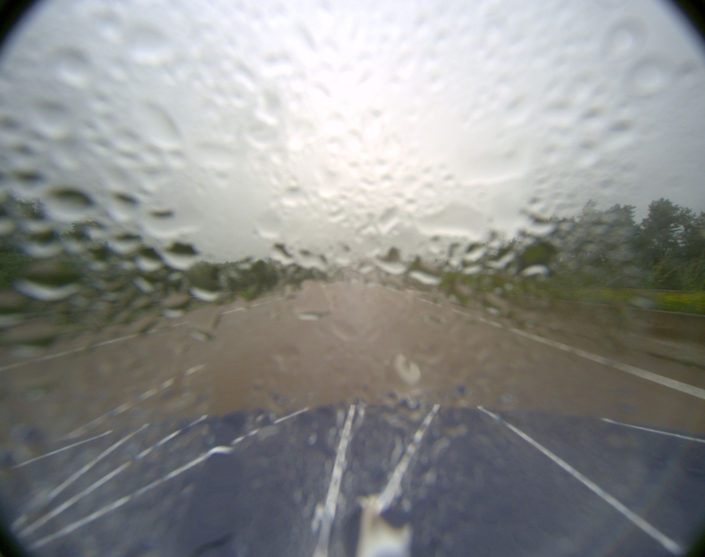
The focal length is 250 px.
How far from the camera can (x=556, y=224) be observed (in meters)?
71.3

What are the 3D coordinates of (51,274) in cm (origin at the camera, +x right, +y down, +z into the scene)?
(-3787, -87, 3102)

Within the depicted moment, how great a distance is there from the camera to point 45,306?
28.9 metres

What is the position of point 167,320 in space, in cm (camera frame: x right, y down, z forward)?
(-845, 179, 1121)

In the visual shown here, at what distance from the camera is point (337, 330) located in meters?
7.85

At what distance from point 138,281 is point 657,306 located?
59.4 m

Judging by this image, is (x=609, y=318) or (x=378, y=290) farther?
(x=609, y=318)

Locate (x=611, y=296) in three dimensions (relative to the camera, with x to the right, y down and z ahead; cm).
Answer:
(622, 37, 598)

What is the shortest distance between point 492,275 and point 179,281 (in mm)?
54168

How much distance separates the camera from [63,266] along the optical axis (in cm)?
3902

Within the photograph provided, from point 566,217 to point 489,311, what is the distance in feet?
260

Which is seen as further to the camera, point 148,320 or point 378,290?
point 148,320

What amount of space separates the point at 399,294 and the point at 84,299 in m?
40.4

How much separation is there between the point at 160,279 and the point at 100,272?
8139 millimetres

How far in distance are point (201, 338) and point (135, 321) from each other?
241 inches

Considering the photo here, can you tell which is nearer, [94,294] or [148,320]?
[148,320]

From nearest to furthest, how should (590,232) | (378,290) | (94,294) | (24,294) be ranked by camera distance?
1. (378,290)
2. (24,294)
3. (94,294)
4. (590,232)

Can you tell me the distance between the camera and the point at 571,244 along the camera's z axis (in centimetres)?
6013

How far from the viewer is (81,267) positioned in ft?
130

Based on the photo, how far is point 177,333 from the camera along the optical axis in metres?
8.38

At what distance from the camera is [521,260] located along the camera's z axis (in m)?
76.1

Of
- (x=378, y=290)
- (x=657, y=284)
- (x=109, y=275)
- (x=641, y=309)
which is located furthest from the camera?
(x=109, y=275)

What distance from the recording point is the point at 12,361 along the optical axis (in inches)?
229
